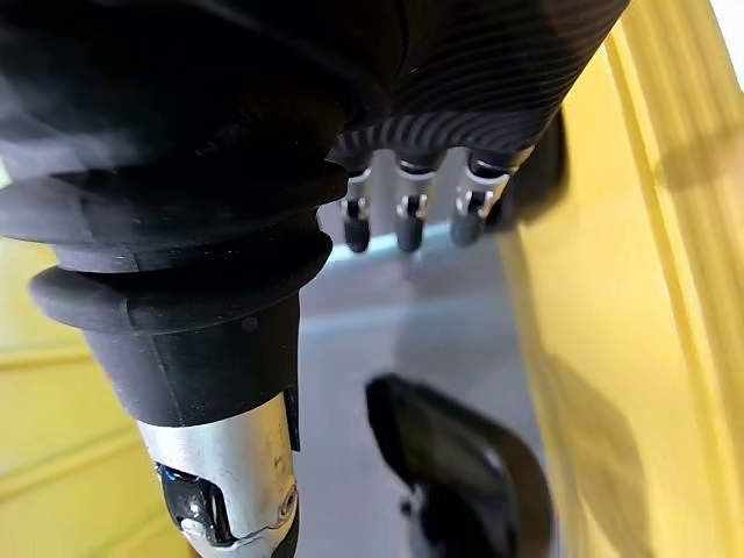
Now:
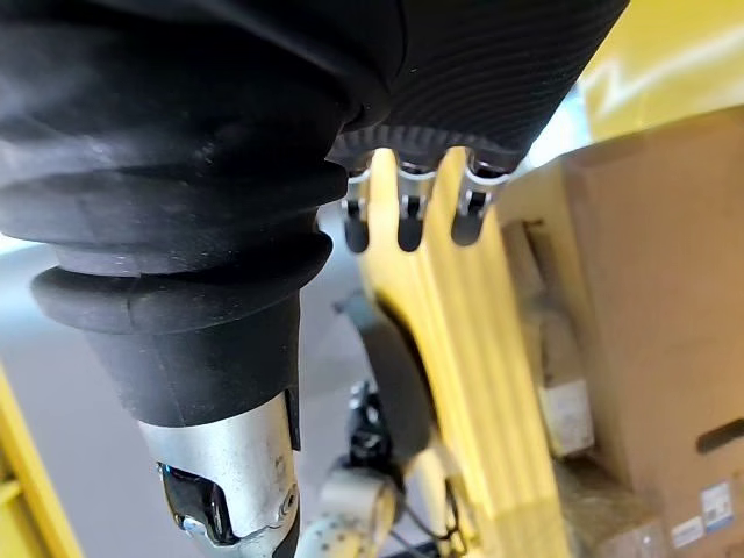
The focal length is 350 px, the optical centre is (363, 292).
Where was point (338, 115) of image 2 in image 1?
on the gripper
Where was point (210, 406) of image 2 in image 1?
on the gripper
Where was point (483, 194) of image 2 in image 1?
on the gripper
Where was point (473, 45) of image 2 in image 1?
on the gripper
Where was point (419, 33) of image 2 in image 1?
on the gripper
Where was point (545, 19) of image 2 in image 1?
on the gripper
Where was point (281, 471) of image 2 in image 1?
on the gripper
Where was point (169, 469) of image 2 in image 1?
on the gripper
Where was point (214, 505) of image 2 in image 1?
on the gripper
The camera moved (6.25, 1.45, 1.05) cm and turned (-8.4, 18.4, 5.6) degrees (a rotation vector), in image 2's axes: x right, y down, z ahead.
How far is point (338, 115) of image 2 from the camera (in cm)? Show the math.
In image 1: it moves with the camera, so can't triangulate
Depth: about 6.5 cm
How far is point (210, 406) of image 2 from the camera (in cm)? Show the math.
In image 1: it moves with the camera, so can't triangulate
Depth: about 8.1 cm
